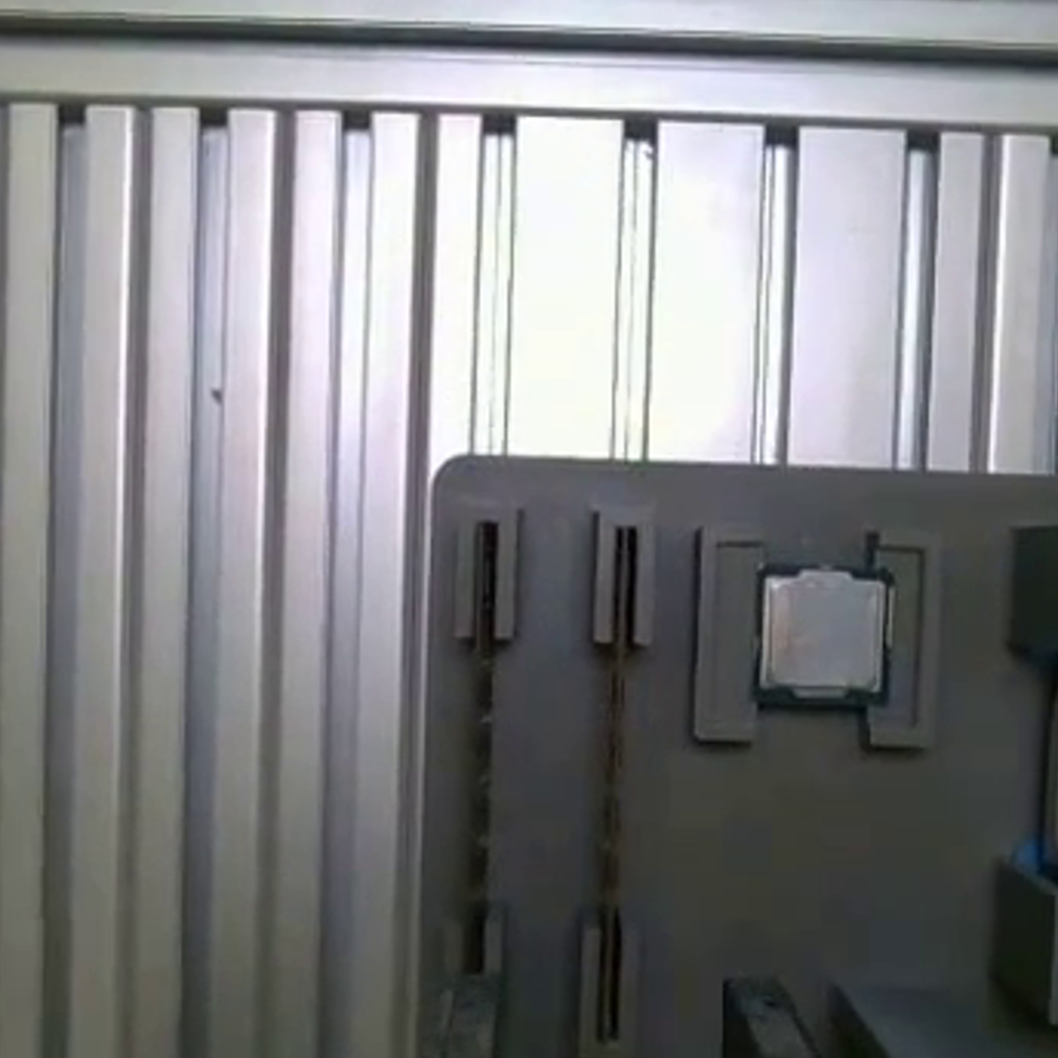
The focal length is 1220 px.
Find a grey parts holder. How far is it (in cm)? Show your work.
Pixel: (810, 847)
Edge pixels: (425, 811), (1037, 824)
Apparent size = √((1037 - 425)² + (824 - 811)²) = 612 px
Physical size ≈ 17.0 cm
Distance = focal length × physical size / apparent size = 1220 × 17.0 / 612 = 33.9 cm
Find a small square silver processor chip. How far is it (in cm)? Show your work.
Pixel: (822, 616)
Edge pixels: (822, 570), (822, 702)
Apparent size = 702 - 570 = 132 px
Physical size ≈ 3.5 cm
Distance = focal length × physical size / apparent size = 1220 × 3.5 / 132 = 32.3 cm
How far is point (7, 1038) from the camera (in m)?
0.345
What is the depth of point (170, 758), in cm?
34.2
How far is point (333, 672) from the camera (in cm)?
34.1
